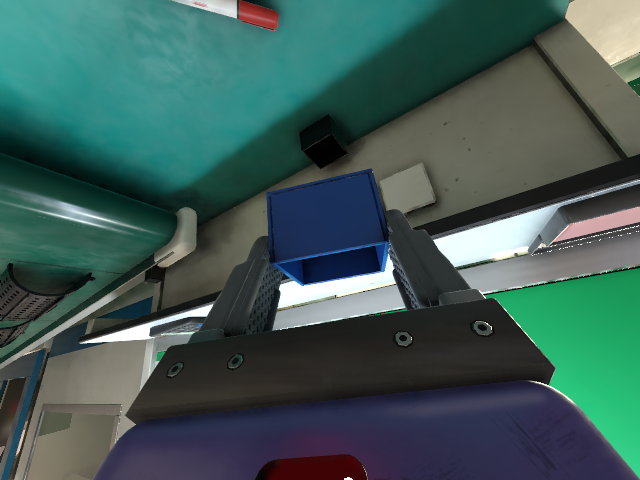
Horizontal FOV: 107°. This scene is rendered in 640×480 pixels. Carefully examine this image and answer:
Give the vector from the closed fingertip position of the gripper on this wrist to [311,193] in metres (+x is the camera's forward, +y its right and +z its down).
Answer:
(-0.004, -0.012, -0.031)

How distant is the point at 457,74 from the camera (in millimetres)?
412

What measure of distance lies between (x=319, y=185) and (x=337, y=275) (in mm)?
79

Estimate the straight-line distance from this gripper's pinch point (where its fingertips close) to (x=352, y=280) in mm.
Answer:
197

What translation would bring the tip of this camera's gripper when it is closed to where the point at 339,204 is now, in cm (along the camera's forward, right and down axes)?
(-1.1, 0.5, -2.3)

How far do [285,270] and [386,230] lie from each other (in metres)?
0.069

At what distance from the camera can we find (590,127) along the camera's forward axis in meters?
0.314

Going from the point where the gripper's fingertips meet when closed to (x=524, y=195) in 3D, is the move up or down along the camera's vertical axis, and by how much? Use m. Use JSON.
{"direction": "up", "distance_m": 0.037}

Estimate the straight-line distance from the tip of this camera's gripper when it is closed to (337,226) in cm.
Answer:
1.9

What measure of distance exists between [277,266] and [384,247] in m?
0.065

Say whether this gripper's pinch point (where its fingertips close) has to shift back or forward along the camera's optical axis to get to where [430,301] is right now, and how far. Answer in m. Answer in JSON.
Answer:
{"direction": "back", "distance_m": 0.076}

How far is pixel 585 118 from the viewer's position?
31.9 cm

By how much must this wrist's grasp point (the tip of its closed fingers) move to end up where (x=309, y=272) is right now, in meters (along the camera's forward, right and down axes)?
(0.048, -0.015, 0.026)

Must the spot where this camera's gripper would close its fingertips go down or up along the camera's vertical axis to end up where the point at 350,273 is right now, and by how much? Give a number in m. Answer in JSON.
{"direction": "down", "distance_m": 0.026}

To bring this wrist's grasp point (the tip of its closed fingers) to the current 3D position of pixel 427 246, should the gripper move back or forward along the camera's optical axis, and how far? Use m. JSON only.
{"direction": "back", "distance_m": 0.052}

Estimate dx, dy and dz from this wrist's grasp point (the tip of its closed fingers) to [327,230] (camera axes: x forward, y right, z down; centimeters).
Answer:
(-1.5, -0.2, -0.7)

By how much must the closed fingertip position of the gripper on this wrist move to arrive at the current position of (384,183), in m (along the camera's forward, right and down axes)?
(0.284, 0.112, -0.105)

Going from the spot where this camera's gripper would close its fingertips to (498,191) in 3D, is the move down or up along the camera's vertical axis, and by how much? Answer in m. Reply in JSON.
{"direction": "up", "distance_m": 0.073}

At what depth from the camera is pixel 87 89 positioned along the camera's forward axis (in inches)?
14.10

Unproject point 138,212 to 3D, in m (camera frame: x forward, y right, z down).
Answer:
(0.484, -0.369, -0.056)
